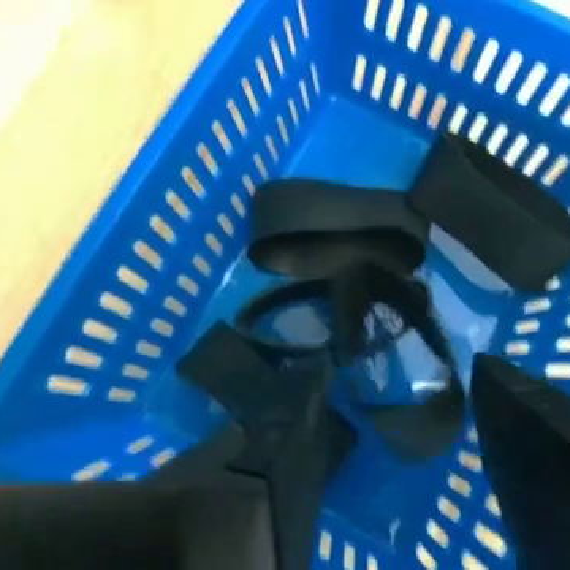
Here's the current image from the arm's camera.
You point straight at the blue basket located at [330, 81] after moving 2 centimetres left and 6 centimetres up.
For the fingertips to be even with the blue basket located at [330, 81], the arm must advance 8 centimetres.
